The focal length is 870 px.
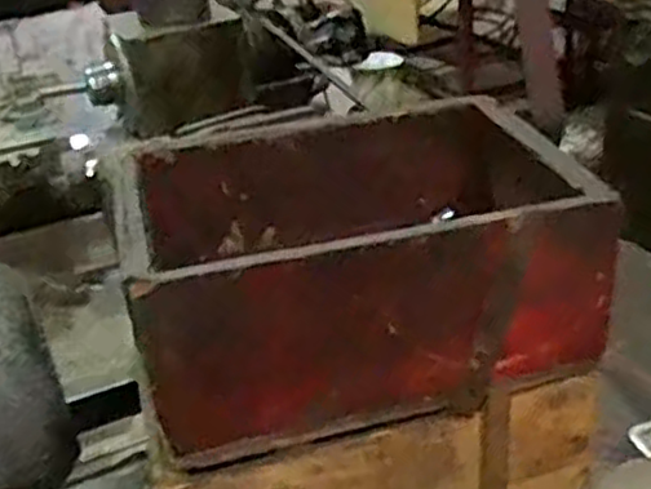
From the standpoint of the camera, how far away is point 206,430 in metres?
0.611

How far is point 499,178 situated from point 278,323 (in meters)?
0.332

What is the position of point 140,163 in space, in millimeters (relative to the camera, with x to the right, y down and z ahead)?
(-156, -69, 748)

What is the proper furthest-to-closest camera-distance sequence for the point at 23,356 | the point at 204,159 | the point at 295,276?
the point at 204,159 → the point at 23,356 → the point at 295,276

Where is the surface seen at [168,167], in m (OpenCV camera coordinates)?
(-0.135, -0.067, 0.762)

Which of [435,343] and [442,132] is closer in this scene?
[435,343]

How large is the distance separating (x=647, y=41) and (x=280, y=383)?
210.1 centimetres

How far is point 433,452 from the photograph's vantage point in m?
0.684

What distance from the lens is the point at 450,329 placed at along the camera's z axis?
0.636m

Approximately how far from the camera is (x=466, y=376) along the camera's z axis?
65.3cm

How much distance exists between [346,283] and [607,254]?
0.203 m

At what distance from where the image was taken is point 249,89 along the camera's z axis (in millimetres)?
1421

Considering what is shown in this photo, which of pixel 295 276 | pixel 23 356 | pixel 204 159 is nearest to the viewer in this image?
pixel 295 276

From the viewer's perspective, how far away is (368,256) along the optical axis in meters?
0.587

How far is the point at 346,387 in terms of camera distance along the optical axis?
63.2 centimetres

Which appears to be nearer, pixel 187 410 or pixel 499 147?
pixel 187 410

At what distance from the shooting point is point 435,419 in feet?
2.201

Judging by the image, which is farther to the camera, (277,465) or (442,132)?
(442,132)

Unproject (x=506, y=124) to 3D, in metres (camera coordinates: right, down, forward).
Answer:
(0.158, -0.104, 0.758)

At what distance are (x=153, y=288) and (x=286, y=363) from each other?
112 millimetres

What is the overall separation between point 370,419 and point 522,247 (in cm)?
17.2

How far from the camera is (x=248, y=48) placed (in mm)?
1377

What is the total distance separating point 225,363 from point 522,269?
221 millimetres
